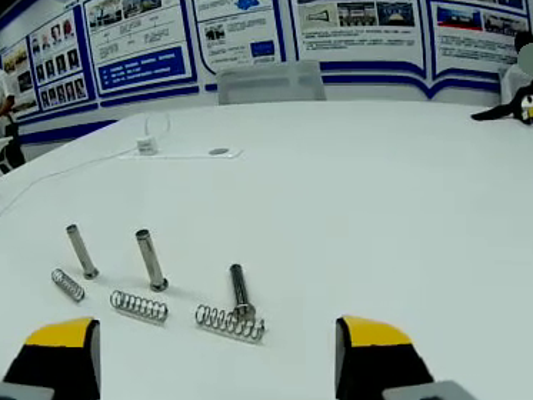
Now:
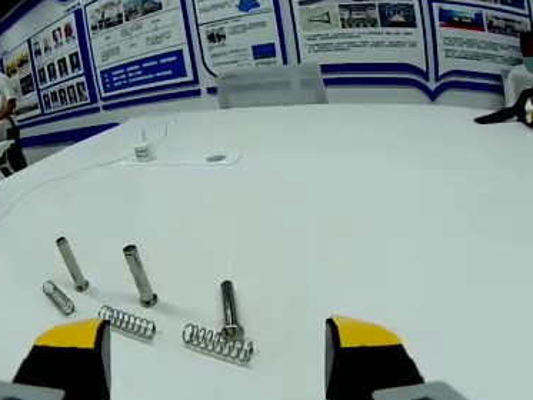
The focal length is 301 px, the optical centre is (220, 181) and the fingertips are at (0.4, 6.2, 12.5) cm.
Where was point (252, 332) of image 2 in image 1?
[263, 311]
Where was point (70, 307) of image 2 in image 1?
[81, 294]
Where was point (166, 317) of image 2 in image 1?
[178, 300]
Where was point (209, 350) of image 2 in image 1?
[221, 330]
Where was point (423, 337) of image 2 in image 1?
[426, 331]
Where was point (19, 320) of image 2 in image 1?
[23, 313]
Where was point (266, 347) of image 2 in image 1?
[277, 326]
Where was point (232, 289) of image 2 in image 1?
[241, 272]
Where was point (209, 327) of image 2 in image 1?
[221, 308]
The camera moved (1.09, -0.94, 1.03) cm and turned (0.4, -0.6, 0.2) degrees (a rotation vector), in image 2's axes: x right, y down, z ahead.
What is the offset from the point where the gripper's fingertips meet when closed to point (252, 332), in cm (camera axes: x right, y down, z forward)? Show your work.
In image 1: (263, 311)
Lens distortion: too large to triangulate
Depth ≈ 20.2 cm
Right of the camera ≈ 2.4 cm
Down from the camera ≈ 11.2 cm
Offset = (right, down, depth) − fingertips = (2.4, 11.2, 20.2) − (0.4, 6.2, 12.5) = (2.0, 5.0, 7.7) cm
Is that point where the fingertips would close? no
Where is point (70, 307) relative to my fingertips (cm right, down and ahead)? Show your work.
In image 1: (81, 294)
Lens distortion: too large to triangulate
Depth ≈ 23.6 cm
Right of the camera ≈ -13.8 cm
Down from the camera ≈ 11.7 cm
Offset = (right, down, depth) − fingertips = (-13.8, 11.7, 23.6) − (0.4, 6.2, 12.5) = (-14.2, 5.5, 11.1) cm
Is that point where the fingertips would close? no
